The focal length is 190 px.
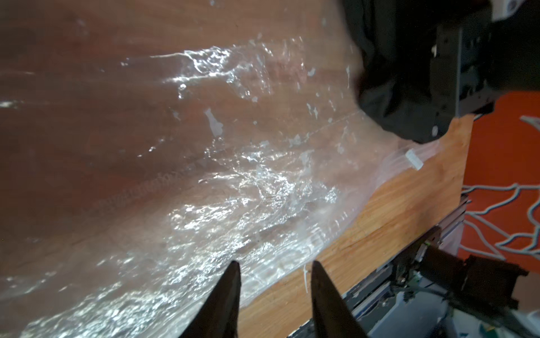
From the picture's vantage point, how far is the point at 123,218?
0.117 meters

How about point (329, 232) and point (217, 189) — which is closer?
point (217, 189)

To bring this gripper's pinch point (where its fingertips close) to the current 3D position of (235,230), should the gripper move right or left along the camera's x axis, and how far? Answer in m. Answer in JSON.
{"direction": "left", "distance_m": 0.031}

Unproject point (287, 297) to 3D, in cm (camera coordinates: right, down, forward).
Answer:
(1.7, 13.7, 20.8)

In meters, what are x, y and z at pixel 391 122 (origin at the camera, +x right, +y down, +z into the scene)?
(0.137, -0.045, 0.218)

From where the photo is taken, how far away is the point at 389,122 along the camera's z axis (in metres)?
0.220

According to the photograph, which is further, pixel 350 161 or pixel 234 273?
pixel 350 161

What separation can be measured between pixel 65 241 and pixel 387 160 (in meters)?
0.332

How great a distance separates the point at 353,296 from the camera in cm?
28.8

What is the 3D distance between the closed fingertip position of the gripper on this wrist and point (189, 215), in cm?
7.6

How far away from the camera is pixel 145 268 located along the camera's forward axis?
12.8 centimetres

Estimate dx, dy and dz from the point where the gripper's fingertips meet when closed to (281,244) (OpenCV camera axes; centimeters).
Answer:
(1.0, 2.4, 9.5)

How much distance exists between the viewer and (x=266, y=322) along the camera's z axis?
0.197 meters

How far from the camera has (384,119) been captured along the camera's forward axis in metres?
0.217

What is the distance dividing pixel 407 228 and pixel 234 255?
34.0 cm

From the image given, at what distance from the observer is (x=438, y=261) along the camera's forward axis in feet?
1.181

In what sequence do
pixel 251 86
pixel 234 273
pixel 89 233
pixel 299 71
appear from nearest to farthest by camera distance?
pixel 234 273 → pixel 89 233 → pixel 251 86 → pixel 299 71

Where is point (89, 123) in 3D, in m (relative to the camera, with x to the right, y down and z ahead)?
(-0.099, -0.021, 0.103)

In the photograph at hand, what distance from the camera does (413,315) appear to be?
45.3cm

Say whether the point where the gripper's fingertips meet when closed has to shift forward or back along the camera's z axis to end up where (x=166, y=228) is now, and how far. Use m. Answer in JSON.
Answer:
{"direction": "forward", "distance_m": 0.036}

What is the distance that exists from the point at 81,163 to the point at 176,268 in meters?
0.088

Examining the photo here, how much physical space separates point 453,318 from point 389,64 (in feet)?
2.635

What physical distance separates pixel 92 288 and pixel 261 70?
177mm

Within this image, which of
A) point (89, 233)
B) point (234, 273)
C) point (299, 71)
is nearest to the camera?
point (234, 273)

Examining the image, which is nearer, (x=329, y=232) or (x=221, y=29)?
(x=221, y=29)

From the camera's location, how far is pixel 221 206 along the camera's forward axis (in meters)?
0.150

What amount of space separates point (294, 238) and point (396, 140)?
208mm
